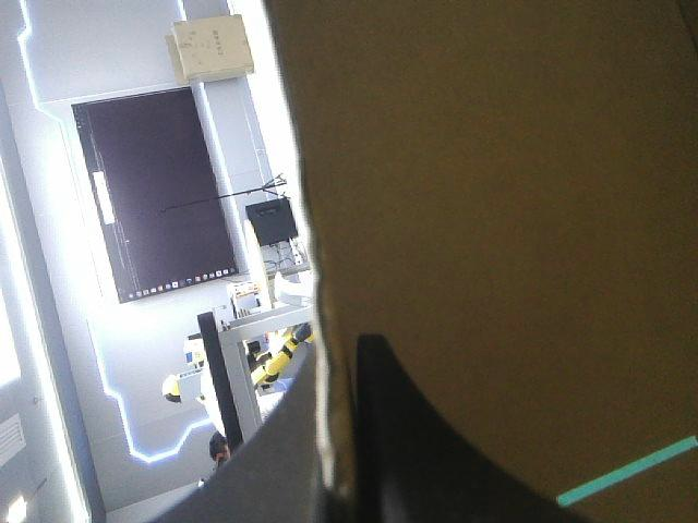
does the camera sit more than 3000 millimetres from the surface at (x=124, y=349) yes
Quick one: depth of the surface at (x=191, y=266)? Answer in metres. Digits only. 5.823
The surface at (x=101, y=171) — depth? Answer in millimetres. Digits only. 5694
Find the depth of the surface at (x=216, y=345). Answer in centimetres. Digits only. 197.9
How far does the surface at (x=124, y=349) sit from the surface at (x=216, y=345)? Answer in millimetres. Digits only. 4129
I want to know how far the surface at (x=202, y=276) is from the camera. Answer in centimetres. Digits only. 584.5
